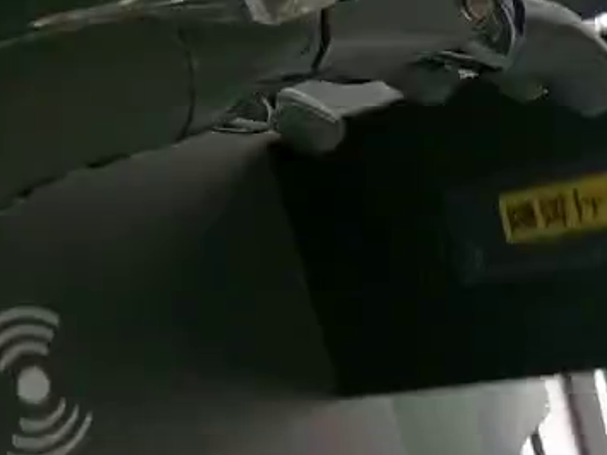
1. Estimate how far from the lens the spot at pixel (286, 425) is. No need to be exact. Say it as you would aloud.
Fifteen inches
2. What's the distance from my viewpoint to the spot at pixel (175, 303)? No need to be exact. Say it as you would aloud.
Fourteen inches
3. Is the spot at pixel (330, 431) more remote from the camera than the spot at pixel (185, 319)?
Yes
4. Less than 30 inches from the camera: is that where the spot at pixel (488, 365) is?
Yes
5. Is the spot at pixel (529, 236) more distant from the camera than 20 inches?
No
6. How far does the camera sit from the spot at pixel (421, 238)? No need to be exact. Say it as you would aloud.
Fifteen inches
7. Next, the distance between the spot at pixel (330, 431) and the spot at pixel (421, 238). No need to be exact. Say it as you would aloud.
Five inches
